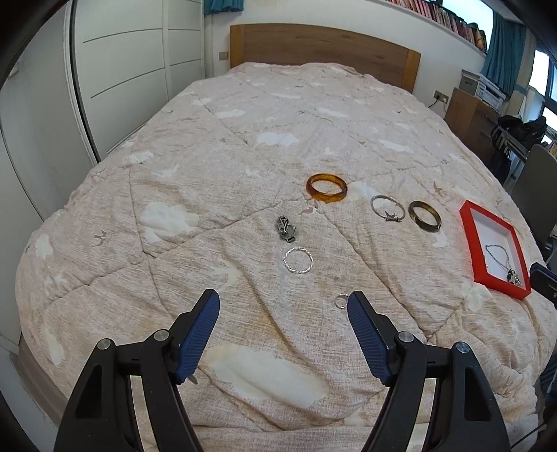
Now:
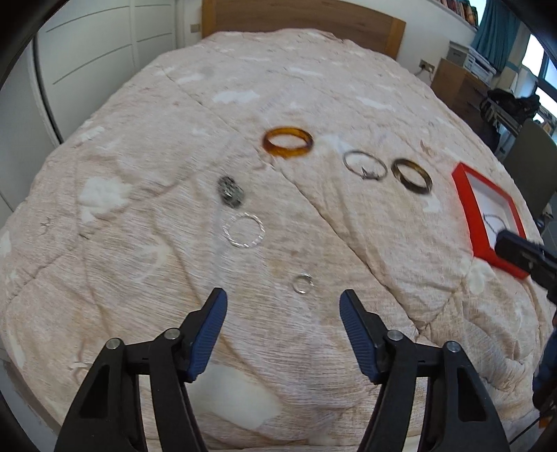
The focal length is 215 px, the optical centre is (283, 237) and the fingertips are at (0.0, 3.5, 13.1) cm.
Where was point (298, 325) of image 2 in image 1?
[339, 330]
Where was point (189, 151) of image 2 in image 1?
[248, 191]
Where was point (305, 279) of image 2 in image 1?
[343, 297]
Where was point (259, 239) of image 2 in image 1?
[310, 268]
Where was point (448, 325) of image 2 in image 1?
[450, 334]
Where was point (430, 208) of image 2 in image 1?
[439, 243]
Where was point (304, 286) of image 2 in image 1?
[343, 303]
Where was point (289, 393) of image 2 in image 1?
[334, 378]
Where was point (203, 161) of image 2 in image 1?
[261, 201]
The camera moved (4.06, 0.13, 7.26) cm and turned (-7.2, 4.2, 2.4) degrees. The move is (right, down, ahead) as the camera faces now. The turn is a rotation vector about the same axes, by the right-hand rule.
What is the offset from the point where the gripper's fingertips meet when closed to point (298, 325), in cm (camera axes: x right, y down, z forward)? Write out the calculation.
In image 1: (339, 330)
Lens distortion: too large to triangulate
Depth ≈ 17.9 cm
Right of the camera ≈ 1.3 cm
Down from the camera ≈ 7.8 cm
Offset = (right, down, depth) − fingertips = (1.3, 7.8, 17.9) − (0.0, 3.5, 13.1) = (1.3, 4.3, 4.8) cm
If I closed now, would that point be between the fingertips? no
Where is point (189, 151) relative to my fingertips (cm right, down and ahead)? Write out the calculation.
In image 1: (248, 191)
Lens distortion: too large to triangulate
Depth ≈ 25.6 cm
Right of the camera ≈ -12.8 cm
Down from the camera ≈ -11.8 cm
Offset = (right, down, depth) − fingertips = (-12.8, -11.8, 25.6) − (0.0, 3.5, 13.1) = (-12.8, -15.3, 12.5) cm
If I closed now, would that point be between the fingertips? no
